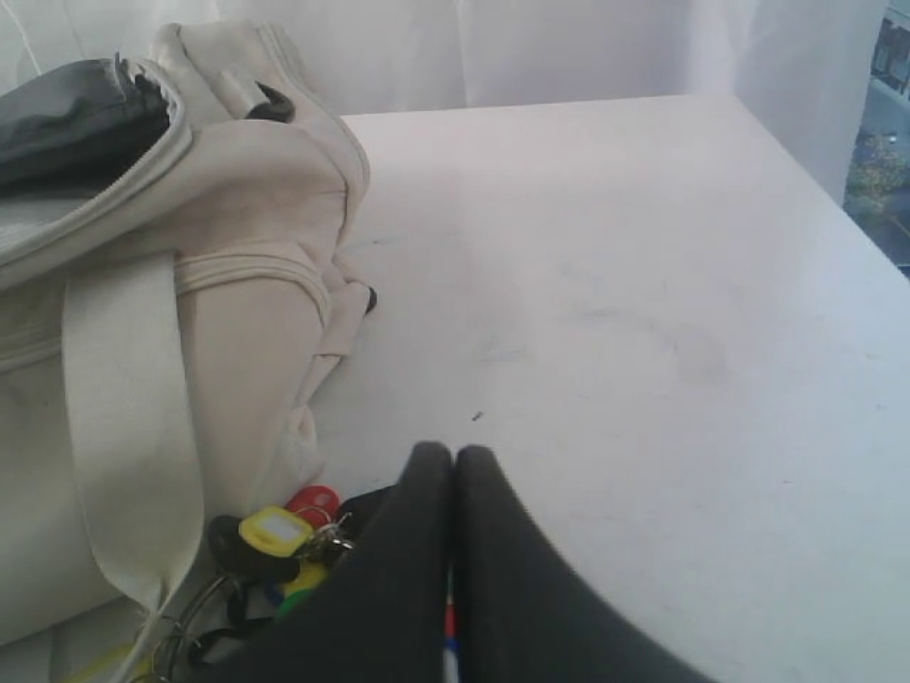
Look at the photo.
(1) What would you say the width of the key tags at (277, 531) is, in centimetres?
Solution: Approx. 2.2 cm.
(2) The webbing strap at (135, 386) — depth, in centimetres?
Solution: Approx. 24.8 cm.
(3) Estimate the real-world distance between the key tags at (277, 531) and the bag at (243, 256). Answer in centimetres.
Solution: Approx. 10.6 cm.
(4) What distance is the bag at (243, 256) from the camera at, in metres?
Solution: Approx. 0.275 m.
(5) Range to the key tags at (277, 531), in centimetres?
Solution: Approx. 26.8 cm.
